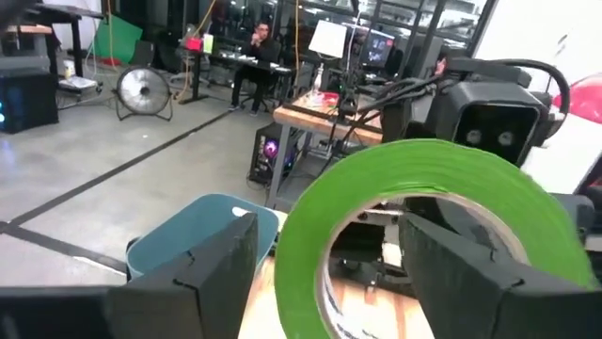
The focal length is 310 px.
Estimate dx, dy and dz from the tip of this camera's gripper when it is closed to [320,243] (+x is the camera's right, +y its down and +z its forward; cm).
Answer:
(-0.3, 0.9, 1.2)

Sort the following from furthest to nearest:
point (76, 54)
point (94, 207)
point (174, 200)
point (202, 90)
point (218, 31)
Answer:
point (202, 90)
point (218, 31)
point (76, 54)
point (174, 200)
point (94, 207)

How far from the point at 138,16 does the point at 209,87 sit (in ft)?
4.870

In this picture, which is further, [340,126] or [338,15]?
[338,15]

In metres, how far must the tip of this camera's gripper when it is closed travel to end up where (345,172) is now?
0.021

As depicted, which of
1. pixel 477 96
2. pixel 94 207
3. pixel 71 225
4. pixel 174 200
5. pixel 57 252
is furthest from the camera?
pixel 174 200

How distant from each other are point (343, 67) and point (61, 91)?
3.343 meters

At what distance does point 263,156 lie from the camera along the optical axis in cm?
248.0

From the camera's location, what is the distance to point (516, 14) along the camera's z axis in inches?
134.67

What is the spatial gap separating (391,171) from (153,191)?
238.9 cm

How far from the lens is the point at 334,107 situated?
2087 mm

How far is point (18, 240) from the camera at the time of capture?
1.588 meters

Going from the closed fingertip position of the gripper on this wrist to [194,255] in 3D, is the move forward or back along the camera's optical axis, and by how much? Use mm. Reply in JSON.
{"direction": "back", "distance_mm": 38}

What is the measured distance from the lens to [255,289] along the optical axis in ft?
1.991

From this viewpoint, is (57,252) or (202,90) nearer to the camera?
(57,252)

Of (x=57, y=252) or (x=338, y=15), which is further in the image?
(x=338, y=15)

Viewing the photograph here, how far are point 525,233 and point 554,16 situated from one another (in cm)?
452.2

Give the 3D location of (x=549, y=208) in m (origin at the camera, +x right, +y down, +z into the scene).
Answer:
(0.085, 0.012, 0.104)

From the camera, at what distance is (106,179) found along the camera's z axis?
2.233 meters

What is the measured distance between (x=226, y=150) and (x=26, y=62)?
1929 mm

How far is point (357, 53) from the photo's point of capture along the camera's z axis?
10.073ft

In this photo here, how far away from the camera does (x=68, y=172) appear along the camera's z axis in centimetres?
221.1

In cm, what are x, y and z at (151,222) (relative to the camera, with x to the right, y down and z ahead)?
(-95.3, 31.6, 191.1)

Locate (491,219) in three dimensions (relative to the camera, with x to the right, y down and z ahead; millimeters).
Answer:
(67, 17, 108)

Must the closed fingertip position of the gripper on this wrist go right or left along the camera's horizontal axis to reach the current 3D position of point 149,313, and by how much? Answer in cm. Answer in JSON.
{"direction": "left", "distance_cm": 3.2}

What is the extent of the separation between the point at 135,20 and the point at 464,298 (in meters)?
5.883

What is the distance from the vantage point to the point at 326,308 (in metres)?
0.128
